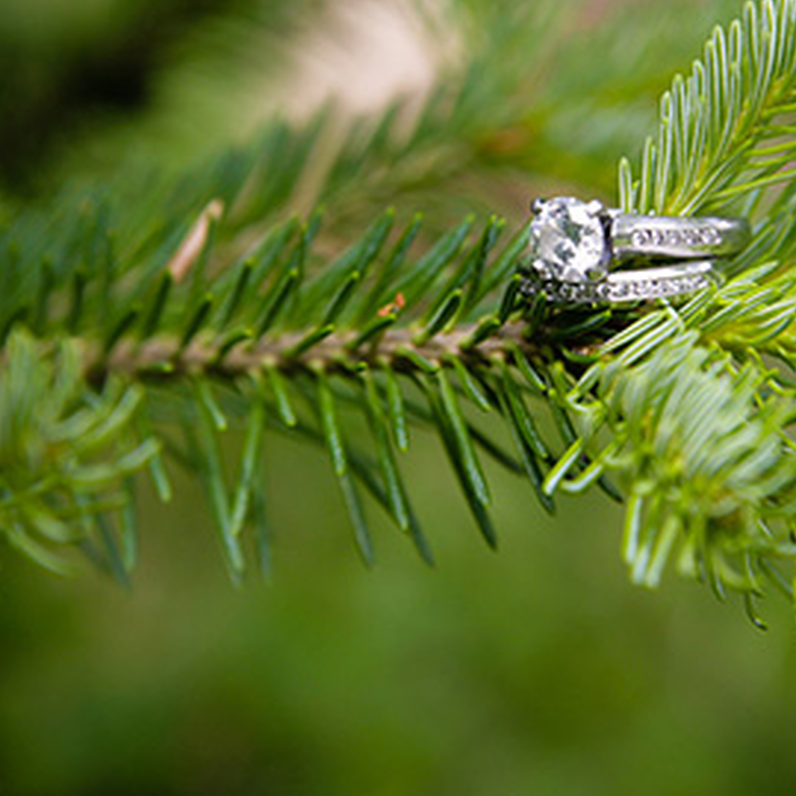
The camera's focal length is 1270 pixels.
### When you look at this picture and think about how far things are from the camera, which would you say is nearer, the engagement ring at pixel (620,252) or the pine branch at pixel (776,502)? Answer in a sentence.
It looks like the pine branch is nearer.

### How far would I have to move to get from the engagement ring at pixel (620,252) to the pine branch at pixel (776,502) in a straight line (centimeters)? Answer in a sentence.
They're about 3.2 cm apart.

